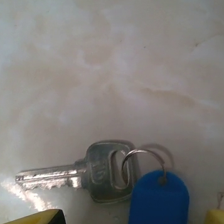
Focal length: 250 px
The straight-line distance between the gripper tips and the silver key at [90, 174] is 1.0 inches.
